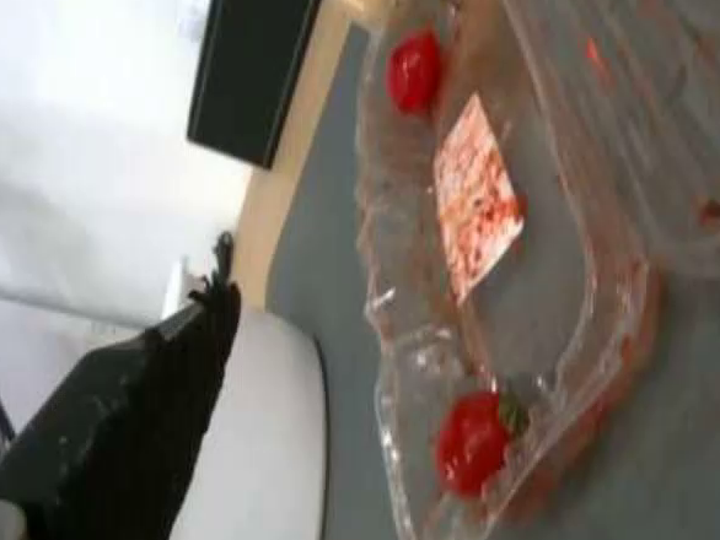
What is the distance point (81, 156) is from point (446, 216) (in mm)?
744

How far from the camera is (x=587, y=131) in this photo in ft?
0.545

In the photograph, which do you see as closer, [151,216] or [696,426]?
[696,426]

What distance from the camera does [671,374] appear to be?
0.437 feet

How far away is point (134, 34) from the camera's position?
75.6 cm

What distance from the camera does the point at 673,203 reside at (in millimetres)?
138

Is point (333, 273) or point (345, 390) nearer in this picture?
point (345, 390)

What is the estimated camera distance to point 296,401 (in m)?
0.345

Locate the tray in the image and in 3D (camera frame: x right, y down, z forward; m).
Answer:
(540, 266), at (0.058, -0.001, 0.186)

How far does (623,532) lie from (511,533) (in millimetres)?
47

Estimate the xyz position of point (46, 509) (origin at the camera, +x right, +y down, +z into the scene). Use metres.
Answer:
(-0.037, 0.022, 0.076)

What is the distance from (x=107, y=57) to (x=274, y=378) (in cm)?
55.2

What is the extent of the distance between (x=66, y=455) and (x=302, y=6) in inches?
22.34

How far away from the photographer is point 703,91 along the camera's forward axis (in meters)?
0.136

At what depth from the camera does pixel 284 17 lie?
2.006ft

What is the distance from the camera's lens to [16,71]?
781 millimetres

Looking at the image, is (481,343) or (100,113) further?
(100,113)

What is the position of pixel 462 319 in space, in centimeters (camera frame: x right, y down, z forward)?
(3.7, 1.3, 21.1)
